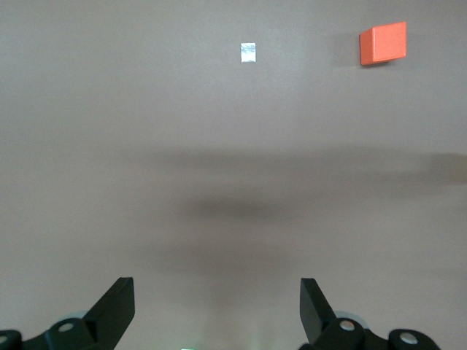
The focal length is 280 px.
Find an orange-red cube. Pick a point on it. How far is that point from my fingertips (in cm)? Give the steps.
Where the fingertips would meet: at (218, 284), depth ≈ 16.4 cm
Orange-red cube: at (383, 44), depth ≈ 42.0 cm
Ahead = object depth - fingertip depth = 42.0 - 16.4 = 25.6 cm
Right of the fingertips ≈ 23.2 cm
Down from the fingertips ≈ -26.3 cm
Total distance = √(ahead² + right² + down²) = √(25.6² + 23.2² + (-26.3)²) = 43.4 cm
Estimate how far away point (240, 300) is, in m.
0.609
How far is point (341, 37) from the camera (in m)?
0.460
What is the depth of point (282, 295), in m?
0.601
